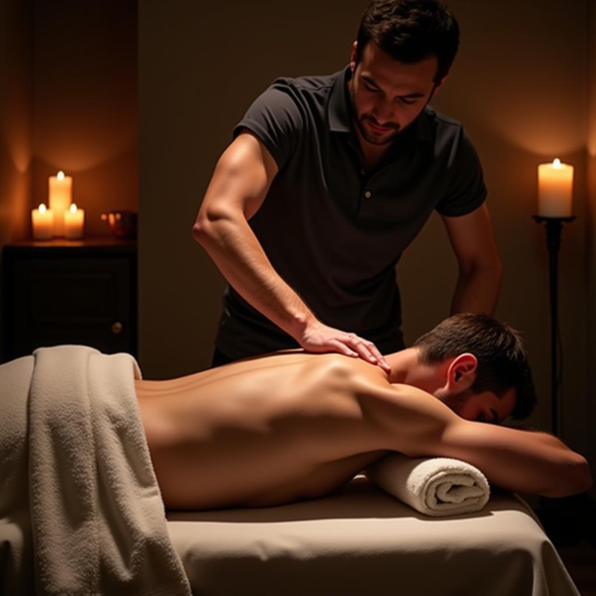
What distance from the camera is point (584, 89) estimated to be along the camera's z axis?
369 centimetres

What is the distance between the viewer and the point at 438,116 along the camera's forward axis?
8.08 ft

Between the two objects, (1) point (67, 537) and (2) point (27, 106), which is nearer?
(1) point (67, 537)

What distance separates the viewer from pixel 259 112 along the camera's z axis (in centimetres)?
222

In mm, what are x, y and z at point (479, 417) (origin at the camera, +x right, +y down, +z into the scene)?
(364, 240, 2025)

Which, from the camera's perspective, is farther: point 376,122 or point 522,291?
point 522,291

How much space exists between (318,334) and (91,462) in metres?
0.54

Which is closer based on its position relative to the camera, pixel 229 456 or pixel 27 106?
pixel 229 456

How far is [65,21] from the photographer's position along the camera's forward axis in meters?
4.05

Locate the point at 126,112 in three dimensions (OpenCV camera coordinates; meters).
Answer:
(-0.70, -0.75, 4.09)

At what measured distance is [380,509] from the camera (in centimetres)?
186

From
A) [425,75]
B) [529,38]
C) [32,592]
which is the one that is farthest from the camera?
[529,38]

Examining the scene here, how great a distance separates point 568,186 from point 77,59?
2.00 m

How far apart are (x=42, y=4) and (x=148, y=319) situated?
1.38 meters

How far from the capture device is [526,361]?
2041 mm

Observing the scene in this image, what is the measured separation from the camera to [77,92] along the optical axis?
4.08m

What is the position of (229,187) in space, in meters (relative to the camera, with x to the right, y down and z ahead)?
(-0.15, -0.23, 2.14)

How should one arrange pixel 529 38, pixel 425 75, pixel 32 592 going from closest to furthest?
pixel 32 592, pixel 425 75, pixel 529 38

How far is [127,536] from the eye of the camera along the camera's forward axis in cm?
166

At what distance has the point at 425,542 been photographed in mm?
1698

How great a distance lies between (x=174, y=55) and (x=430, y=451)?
2220 mm

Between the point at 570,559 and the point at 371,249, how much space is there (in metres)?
1.55

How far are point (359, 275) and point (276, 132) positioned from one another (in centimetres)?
40
